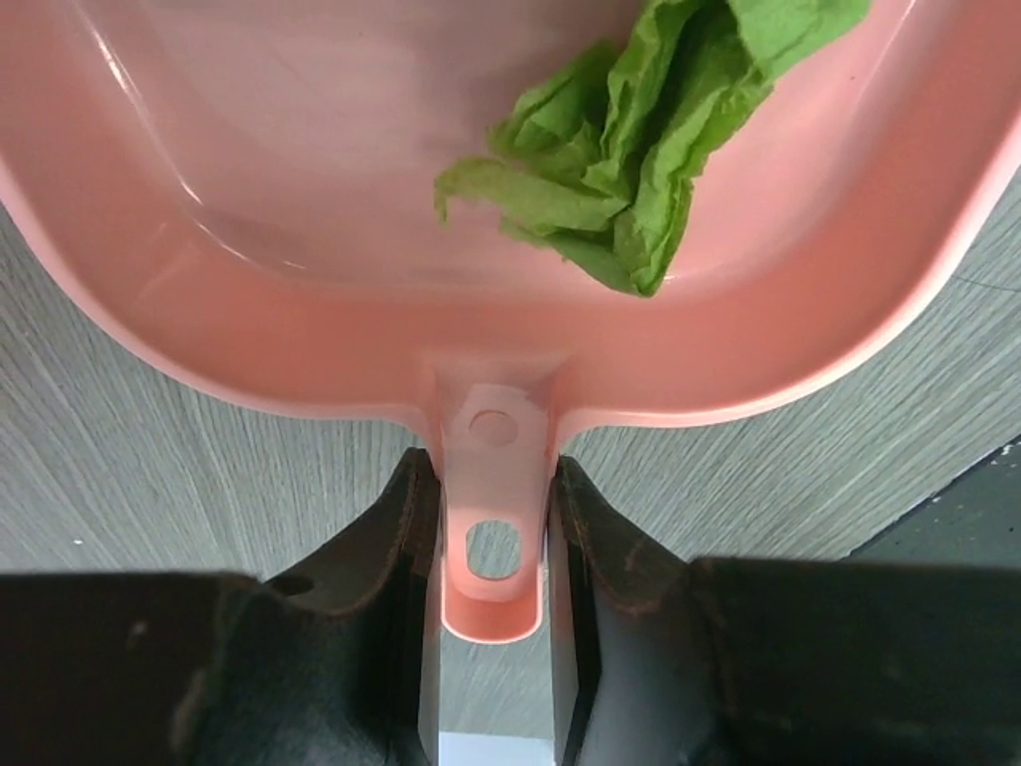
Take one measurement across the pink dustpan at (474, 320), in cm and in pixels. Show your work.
Real size ~ 13.0 cm
Edge pixels: (94, 320), (910, 320)
Size in pixels = 910 - 94 = 816 px
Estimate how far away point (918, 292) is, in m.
0.095
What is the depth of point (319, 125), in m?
0.107
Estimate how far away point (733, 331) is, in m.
0.121
